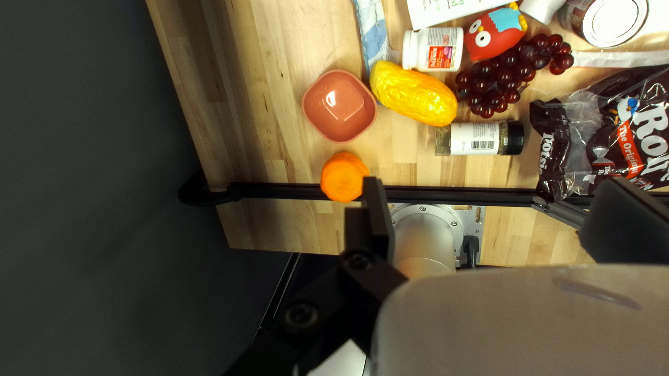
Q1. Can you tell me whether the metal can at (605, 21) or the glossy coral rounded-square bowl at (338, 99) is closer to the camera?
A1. the metal can

